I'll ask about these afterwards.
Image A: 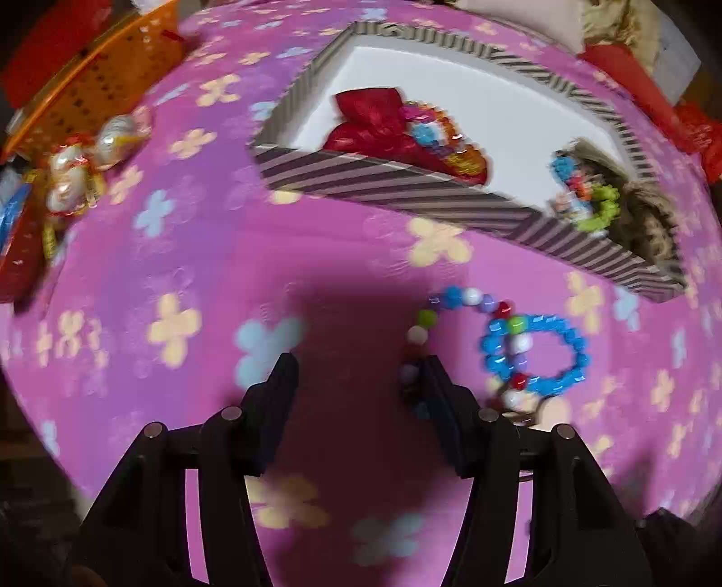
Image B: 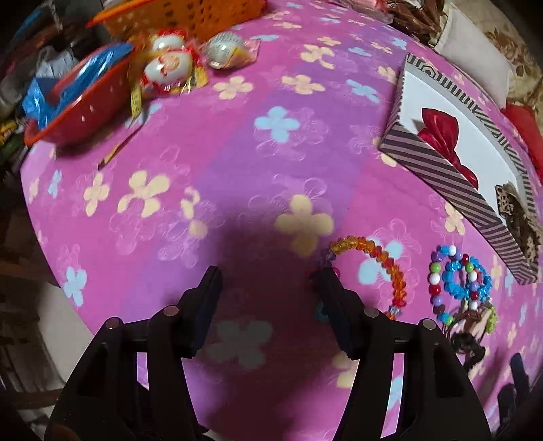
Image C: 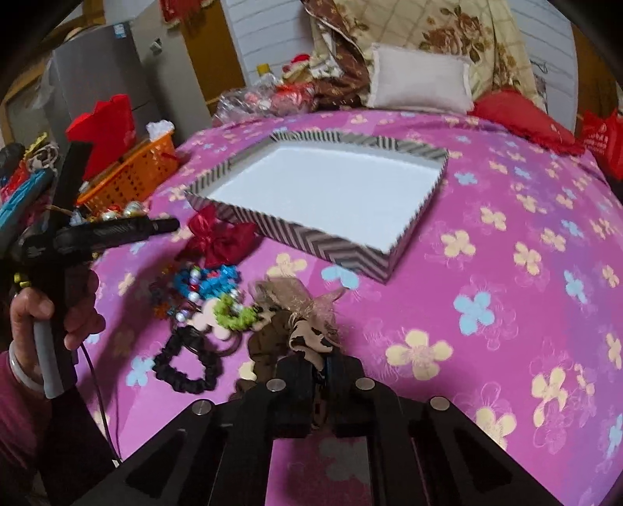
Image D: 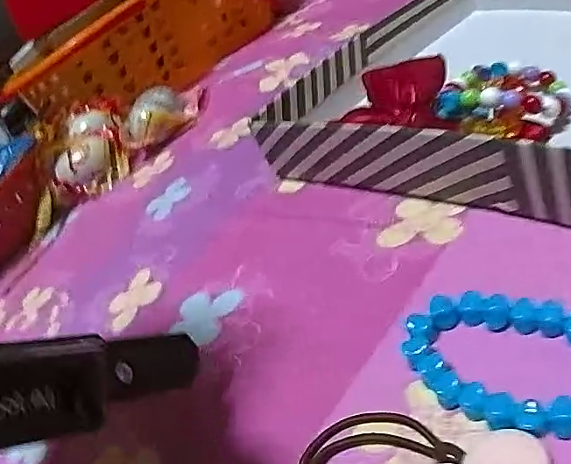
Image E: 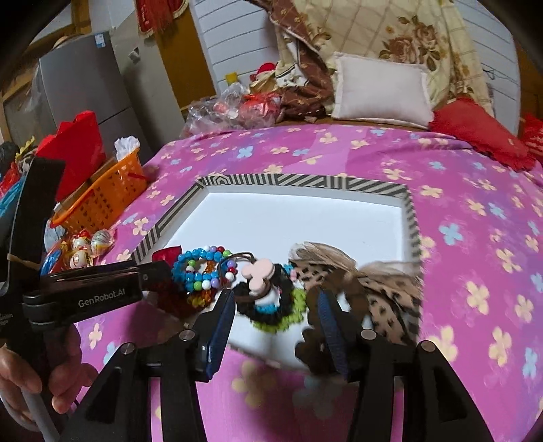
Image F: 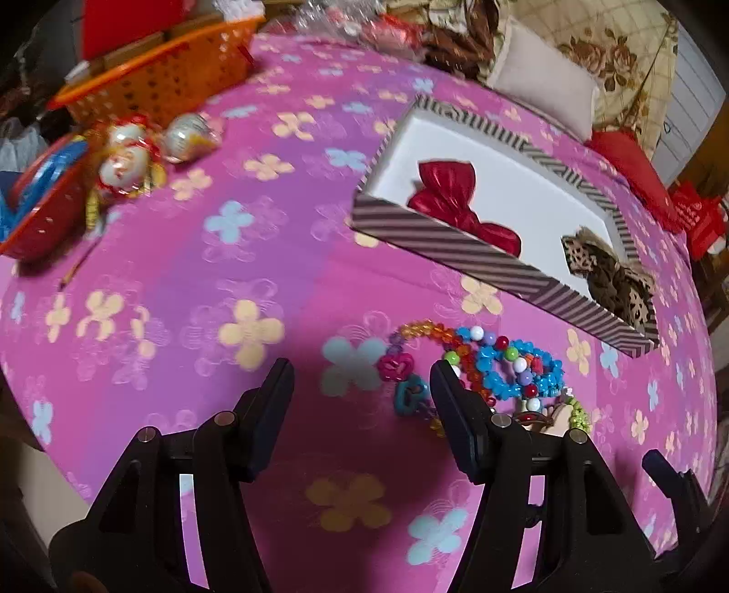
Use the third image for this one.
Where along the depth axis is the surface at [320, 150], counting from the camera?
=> 38.7 cm.
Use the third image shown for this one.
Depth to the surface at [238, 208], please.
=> 24.3 cm.
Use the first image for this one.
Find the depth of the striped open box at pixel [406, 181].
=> 12.3 cm.
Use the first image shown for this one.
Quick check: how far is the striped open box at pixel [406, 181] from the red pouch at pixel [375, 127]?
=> 5.2 cm.
